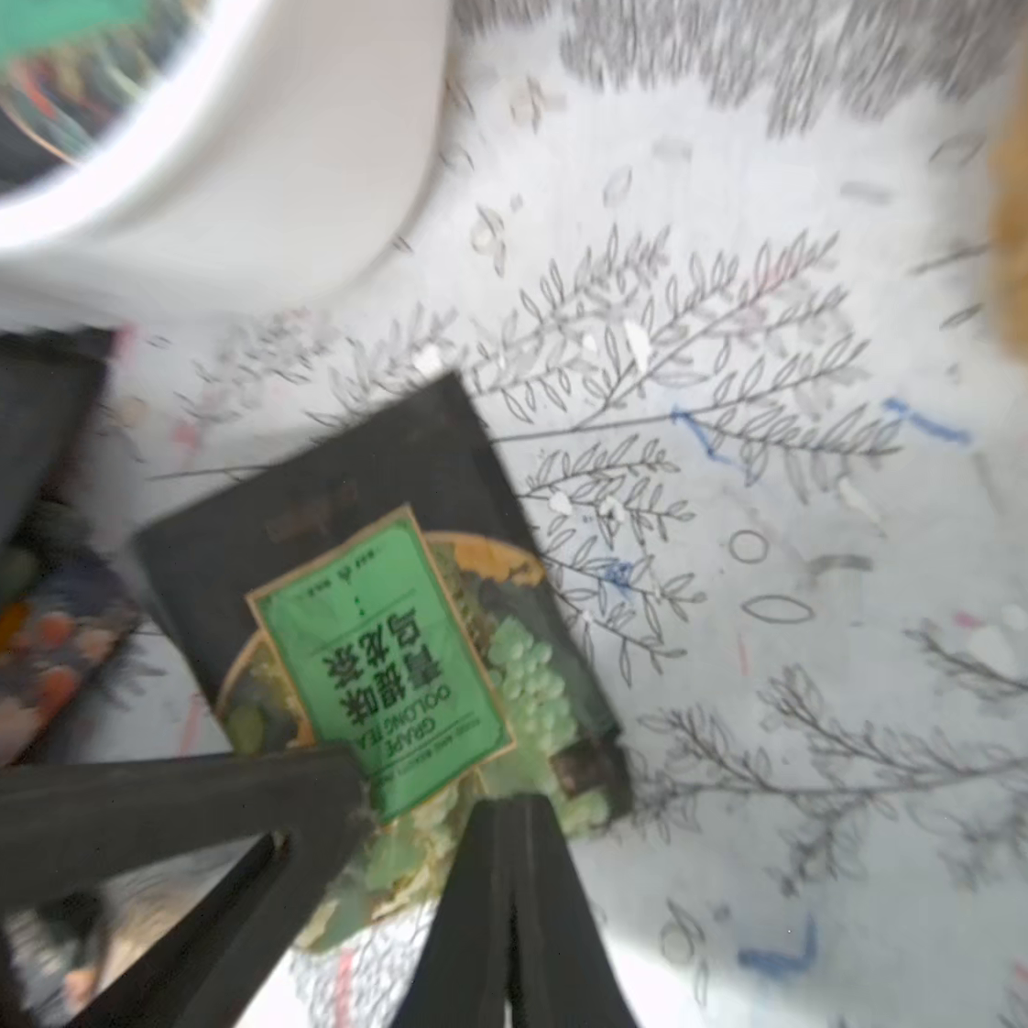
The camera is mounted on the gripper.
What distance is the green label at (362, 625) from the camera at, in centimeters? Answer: 12.4 centimeters
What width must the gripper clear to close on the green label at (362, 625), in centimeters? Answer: 3.5 centimeters
